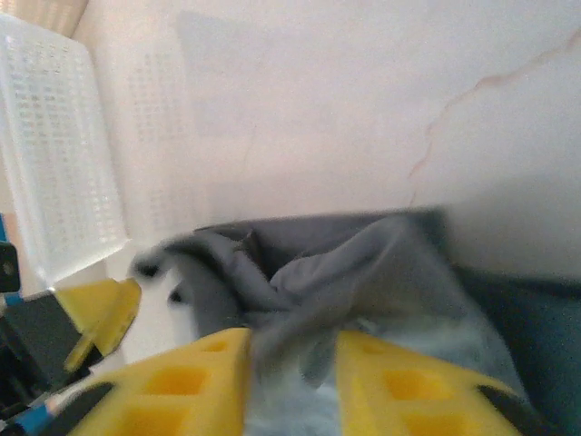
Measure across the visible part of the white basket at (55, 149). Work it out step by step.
True size ~ 28.9 cm
Opposite edges: (30, 24), (80, 269)
Size in pixels = sqrt((80 - 30)**2 + (269 - 24)**2) = 250 px
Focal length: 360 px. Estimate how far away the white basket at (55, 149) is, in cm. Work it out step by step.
Depth = focal length * true size / size in pixels = 360 * 28.9 / 250 = 41.6 cm
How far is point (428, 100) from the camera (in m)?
0.141
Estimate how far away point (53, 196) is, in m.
0.409
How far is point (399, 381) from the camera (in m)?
0.072
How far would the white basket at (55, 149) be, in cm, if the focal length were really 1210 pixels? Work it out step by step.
Depth = focal length * true size / size in pixels = 1210 * 28.9 / 250 = 139.9 cm
